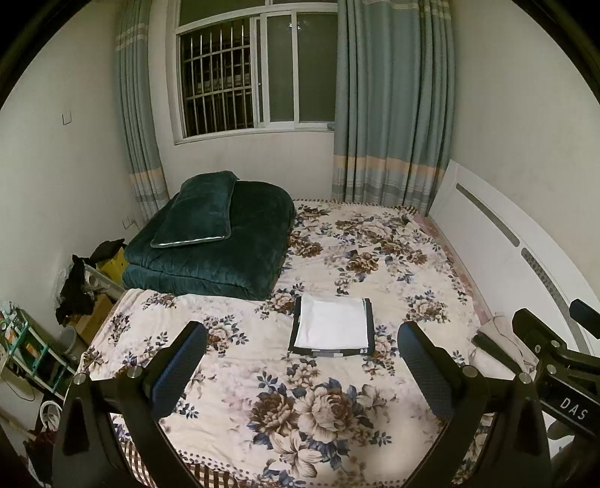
how much farther the surface at <416, 204> is than the pillow seen at <214, 236> ... 70 cm
how much farther the surface at <164, 289> is than the surface at <378, 442> ... 46 cm
how much farther the floral bed sheet seen at <375, 262> is than the surface at <424, 366> ... 98 cm
depth reading for the surface at <406, 190> ... 160 cm
the floral bed sheet seen at <375, 262>–the pillow seen at <214, 236> distance ... 75 cm
the surface at <182, 217> distance from lens ... 99 cm
the surface at <463, 161> observed depth ... 117 cm
